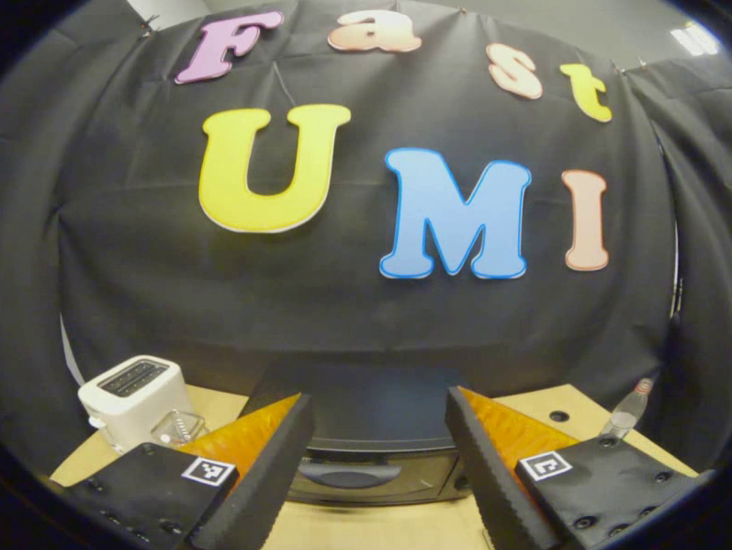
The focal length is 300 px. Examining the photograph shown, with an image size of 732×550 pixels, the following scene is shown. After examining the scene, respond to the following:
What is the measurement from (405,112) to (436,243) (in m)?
0.360

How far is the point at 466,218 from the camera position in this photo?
62.6 cm

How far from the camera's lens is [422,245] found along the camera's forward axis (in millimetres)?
630

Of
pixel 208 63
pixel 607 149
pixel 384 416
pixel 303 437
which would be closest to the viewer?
pixel 303 437

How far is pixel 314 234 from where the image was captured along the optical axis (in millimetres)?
609

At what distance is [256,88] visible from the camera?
0.559 metres

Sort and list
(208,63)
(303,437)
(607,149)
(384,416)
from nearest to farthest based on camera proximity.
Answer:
1. (303,437)
2. (384,416)
3. (208,63)
4. (607,149)

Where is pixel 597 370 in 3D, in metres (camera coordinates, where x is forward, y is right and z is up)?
(0.692, 0.752, -0.367)

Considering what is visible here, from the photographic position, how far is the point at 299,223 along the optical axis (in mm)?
593

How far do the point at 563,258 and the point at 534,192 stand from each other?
0.690 feet

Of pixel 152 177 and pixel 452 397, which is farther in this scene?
pixel 152 177

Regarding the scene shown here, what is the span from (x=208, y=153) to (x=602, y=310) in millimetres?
1177

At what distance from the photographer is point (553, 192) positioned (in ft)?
2.045

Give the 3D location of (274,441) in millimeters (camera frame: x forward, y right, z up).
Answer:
(95, -36, -75)

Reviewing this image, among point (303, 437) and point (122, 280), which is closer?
point (303, 437)

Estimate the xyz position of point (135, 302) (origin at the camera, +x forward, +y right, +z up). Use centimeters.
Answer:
(60.0, -61.0, -9.0)

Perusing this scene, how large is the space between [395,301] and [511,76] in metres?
0.786

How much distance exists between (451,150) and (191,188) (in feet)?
2.032

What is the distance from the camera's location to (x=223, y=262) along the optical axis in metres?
0.602

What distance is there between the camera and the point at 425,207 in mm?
618

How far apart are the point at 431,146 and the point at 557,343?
677mm

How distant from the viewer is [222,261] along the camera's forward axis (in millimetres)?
602

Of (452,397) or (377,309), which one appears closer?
(452,397)
